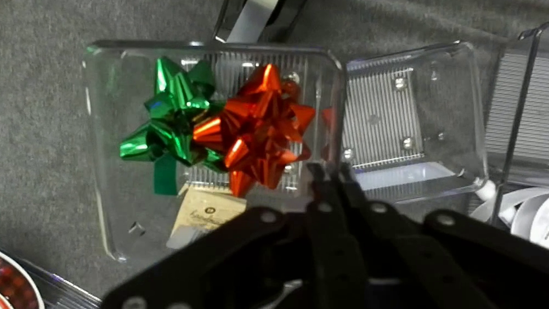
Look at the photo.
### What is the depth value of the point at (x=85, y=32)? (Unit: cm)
33.1 cm.

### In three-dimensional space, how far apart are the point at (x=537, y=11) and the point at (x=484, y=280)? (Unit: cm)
31.1 cm.

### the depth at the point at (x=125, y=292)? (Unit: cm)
8.8 cm.

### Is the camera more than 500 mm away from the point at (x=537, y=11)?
No.

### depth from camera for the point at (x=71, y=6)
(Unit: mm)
328 mm.

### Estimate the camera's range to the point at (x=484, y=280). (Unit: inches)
4.4 in.

